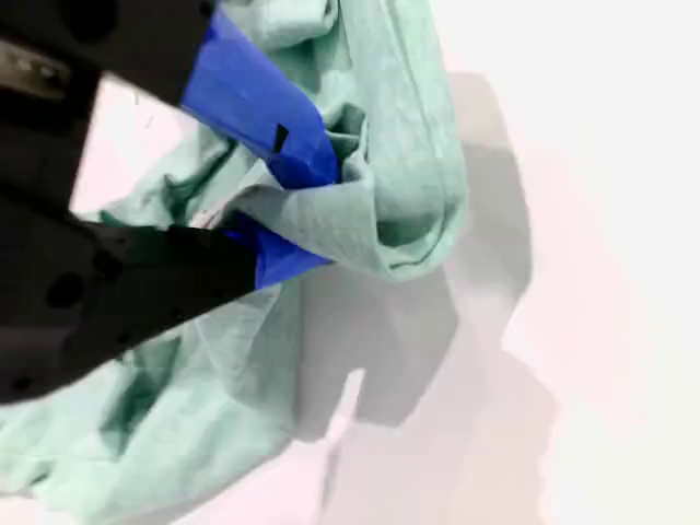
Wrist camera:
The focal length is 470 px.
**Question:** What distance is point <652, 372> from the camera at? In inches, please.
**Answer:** about 4.2 inches

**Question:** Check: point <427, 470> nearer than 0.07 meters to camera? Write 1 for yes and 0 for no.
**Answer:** 0

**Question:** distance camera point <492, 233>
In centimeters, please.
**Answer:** about 14.1 centimeters

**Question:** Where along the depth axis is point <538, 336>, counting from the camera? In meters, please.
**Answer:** about 0.123 meters

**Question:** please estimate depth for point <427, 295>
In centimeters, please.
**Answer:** about 14.5 centimeters

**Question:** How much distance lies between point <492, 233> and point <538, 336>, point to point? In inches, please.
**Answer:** about 1.4 inches

